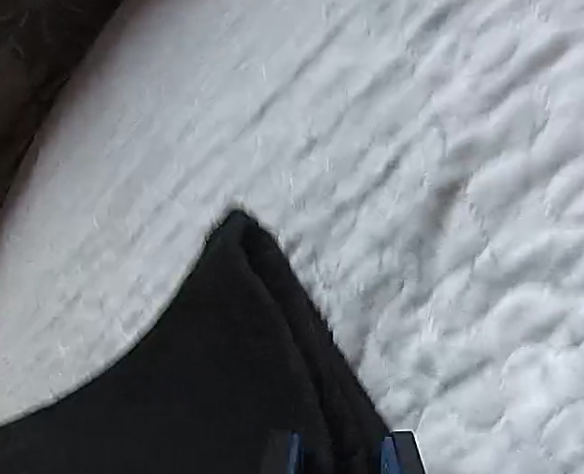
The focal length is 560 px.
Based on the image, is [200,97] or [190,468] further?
[200,97]

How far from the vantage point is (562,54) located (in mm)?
121

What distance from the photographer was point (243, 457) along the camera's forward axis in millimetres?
157

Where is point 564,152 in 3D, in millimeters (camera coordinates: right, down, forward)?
(62, -21, 116)

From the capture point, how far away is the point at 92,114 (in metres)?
0.360

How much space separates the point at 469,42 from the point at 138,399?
0.574 ft

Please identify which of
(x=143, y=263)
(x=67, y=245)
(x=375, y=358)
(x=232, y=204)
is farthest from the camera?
(x=67, y=245)

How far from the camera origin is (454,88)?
14.3 cm

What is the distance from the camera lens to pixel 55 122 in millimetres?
442

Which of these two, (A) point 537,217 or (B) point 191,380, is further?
(B) point 191,380

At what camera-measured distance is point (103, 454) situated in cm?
22.0

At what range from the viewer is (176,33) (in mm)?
293

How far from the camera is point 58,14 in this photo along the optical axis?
16.44 inches

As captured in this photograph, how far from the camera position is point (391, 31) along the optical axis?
0.548 ft

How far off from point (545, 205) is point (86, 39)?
0.450 meters

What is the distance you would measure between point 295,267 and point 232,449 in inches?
2.35

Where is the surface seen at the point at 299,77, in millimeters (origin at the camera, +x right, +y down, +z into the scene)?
(2, -58, 196)

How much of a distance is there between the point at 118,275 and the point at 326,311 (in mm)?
140

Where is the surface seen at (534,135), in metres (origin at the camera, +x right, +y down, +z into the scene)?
(0.057, -0.025, 0.123)

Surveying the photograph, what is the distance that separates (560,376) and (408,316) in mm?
44

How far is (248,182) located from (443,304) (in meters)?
0.095

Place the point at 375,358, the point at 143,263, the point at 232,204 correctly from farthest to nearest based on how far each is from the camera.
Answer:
1. the point at 143,263
2. the point at 232,204
3. the point at 375,358

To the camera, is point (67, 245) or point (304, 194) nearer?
point (304, 194)
